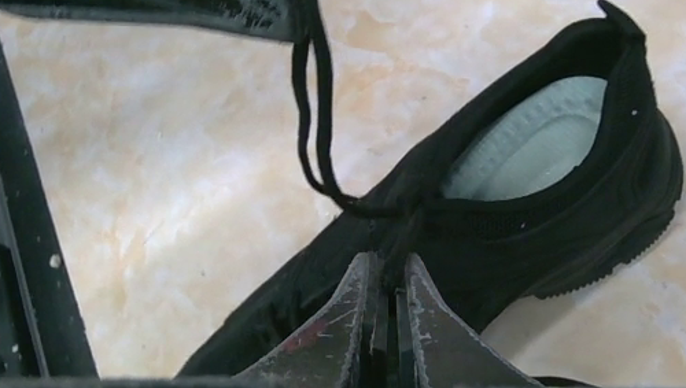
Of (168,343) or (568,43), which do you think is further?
(168,343)

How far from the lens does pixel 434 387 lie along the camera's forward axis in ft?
0.231

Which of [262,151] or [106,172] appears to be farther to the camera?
[106,172]

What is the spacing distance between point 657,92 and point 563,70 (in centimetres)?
11.3

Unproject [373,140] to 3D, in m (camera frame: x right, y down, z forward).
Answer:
(0.019, -0.032, 0.357)

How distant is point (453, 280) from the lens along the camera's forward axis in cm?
21.1

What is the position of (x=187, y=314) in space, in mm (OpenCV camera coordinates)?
(-87, 68, 349)

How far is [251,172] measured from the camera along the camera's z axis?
1.237 ft

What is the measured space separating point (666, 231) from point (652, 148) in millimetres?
71

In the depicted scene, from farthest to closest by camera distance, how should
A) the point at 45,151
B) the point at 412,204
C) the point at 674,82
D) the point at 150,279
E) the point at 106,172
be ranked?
the point at 45,151
the point at 106,172
the point at 150,279
the point at 674,82
the point at 412,204

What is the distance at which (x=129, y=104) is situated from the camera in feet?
1.434

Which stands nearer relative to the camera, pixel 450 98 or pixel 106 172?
pixel 450 98

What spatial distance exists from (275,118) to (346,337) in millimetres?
310

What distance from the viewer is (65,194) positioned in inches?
16.59

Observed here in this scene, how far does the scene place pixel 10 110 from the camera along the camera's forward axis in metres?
0.483

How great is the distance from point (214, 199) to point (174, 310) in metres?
0.070

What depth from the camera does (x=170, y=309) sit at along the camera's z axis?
355mm

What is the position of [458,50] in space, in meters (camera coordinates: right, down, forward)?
(0.073, -0.090, 0.364)

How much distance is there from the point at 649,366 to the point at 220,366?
189mm

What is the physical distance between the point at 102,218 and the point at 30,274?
0.061 m

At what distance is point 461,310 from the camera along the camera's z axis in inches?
8.70

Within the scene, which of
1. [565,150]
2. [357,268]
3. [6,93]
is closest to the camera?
[357,268]

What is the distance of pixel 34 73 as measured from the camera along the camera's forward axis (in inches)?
19.18
